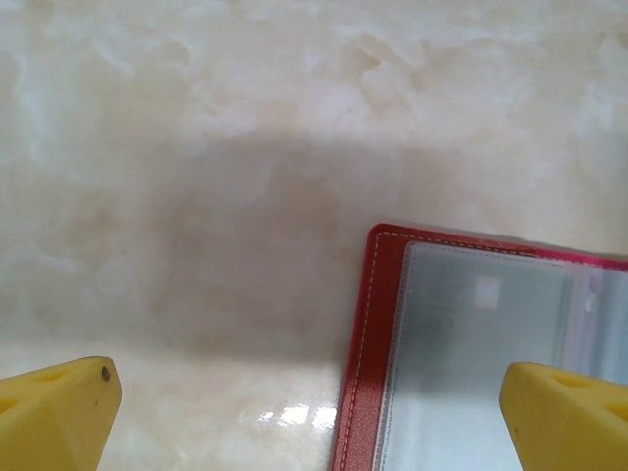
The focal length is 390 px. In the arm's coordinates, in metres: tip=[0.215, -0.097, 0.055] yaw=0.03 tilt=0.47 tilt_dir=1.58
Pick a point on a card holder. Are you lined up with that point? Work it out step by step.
Card holder: at (454, 308)
Where the gripper would land: (309, 335)
Error right in the image ≈ 0.052 m
Error up in the image ≈ 0.010 m
Image right, in the arm's axes = (cos(yaw), sin(yaw)) = (cos(0.03), sin(0.03)) = (1.000, 0.030)
Image up, in the arm's axes = (-sin(yaw), cos(yaw)) = (-0.030, 1.000)
Move = error right · image right + error up · image up = 0.052 · (1.000, 0.030) + 0.010 · (-0.030, 1.000) = (0.052, 0.012) m
New position = tip + move = (0.215, -0.097) + (0.052, 0.012) = (0.267, -0.085) m
Length of the move = √(0.052² + 0.012²) = 0.053 m
Lined up (within 0.02 m)? 0.053 ≥ 0.02, so no
